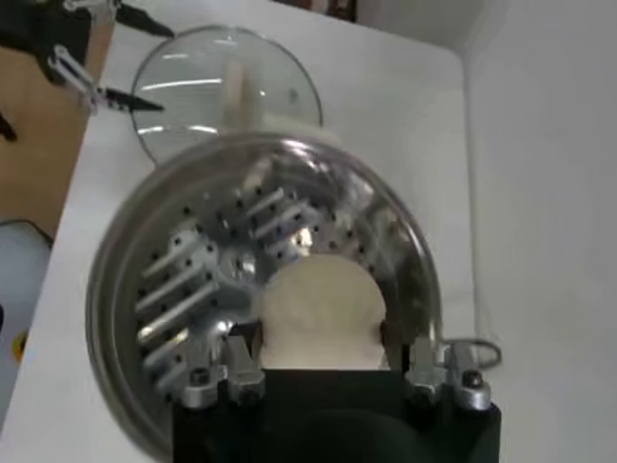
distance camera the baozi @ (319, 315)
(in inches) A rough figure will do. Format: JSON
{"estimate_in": 9}
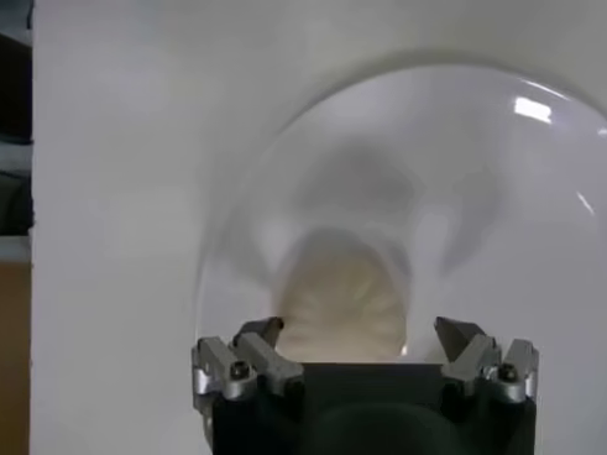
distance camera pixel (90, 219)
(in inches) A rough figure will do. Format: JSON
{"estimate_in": 10}
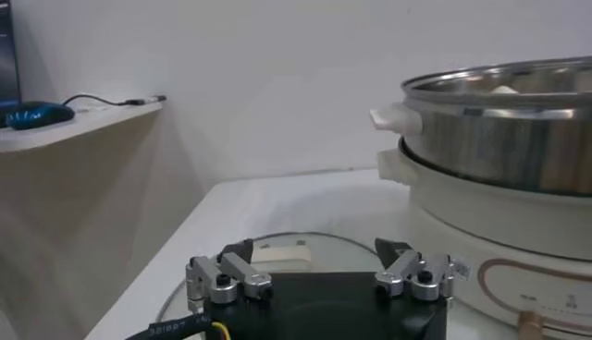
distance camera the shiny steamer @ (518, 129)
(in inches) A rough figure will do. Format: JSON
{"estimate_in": 9}
